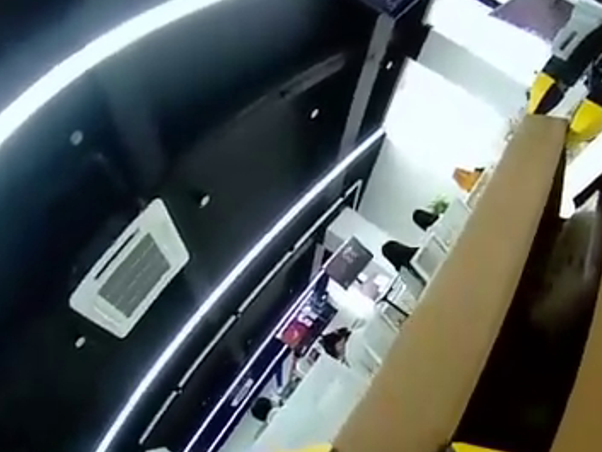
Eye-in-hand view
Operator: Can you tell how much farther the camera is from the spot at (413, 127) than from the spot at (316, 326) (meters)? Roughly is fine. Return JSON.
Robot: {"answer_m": 1.6}
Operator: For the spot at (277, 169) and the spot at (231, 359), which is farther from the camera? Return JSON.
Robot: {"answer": "spot at (231, 359)"}
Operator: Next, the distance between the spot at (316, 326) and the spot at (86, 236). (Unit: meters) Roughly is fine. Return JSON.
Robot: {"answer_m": 2.4}
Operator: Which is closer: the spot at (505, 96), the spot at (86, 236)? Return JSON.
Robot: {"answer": "spot at (86, 236)"}
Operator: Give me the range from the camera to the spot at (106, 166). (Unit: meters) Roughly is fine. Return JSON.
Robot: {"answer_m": 2.2}
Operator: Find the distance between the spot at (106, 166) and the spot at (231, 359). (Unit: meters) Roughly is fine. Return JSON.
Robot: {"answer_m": 4.0}
